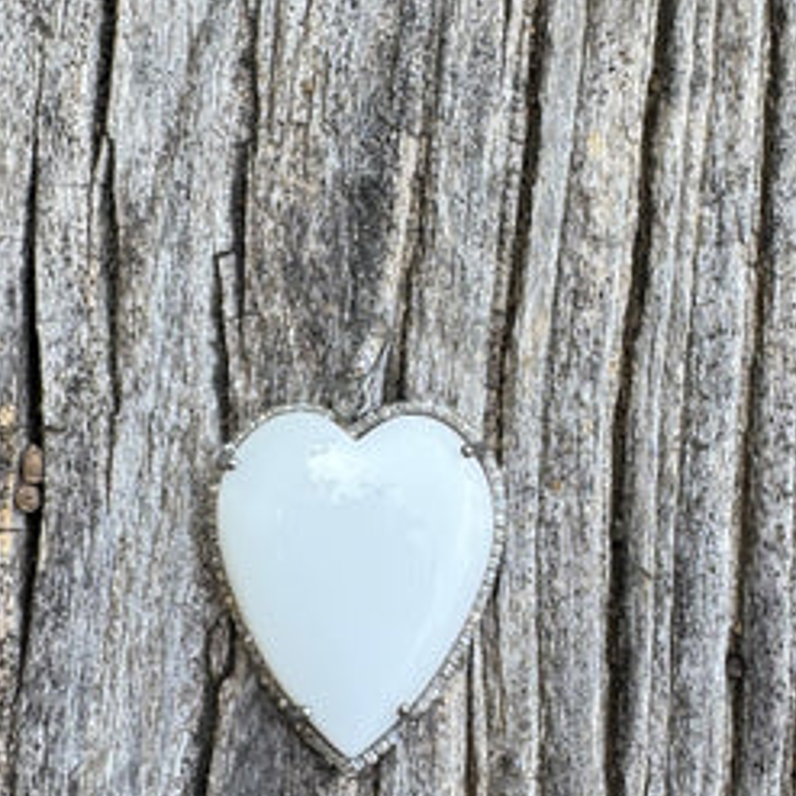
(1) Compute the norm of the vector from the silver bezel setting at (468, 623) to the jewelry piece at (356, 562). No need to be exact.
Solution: Around 9mm
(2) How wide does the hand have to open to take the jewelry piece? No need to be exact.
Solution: Around 19mm
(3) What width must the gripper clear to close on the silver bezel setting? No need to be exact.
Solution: Around 19mm
